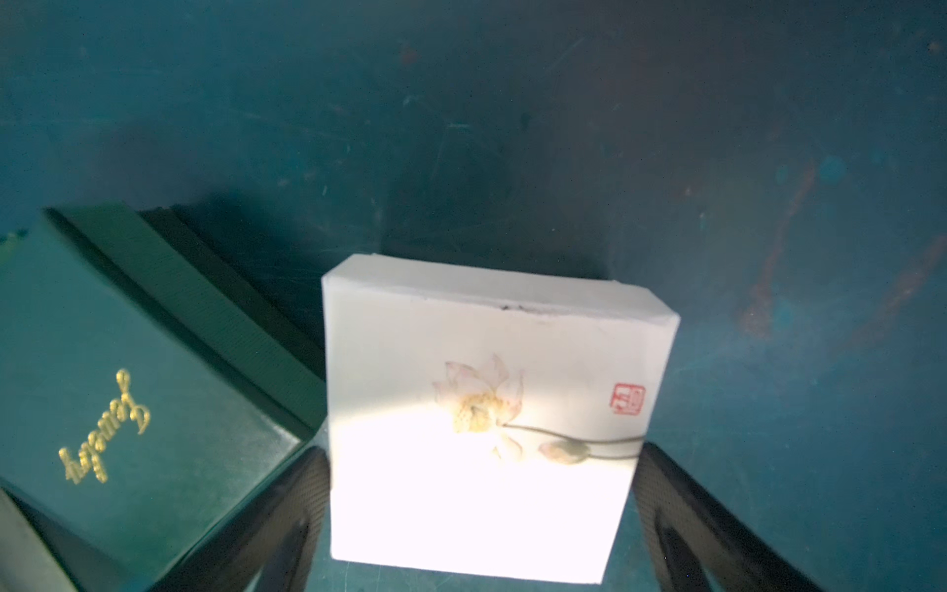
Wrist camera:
Prompt: How far are the pincers' tips from the small white lift-off lid box at [468, 356]?
Response: 38mm

Prompt: Is the dark green jewelry box at [163, 387] to your left, gripper-wise? Yes or no?
Response: Yes

Prompt: Vertical misalignment, gripper frame, to the dark green jewelry box at [163, 387]: how much and which way?
Response: 24mm up

